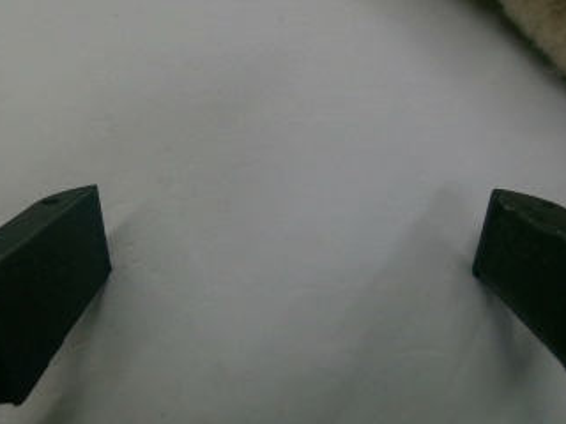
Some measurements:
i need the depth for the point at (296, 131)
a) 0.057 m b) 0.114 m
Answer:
b
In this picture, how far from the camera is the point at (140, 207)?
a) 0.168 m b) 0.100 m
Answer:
b
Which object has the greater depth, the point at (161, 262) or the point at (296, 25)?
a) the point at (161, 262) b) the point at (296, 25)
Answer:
b
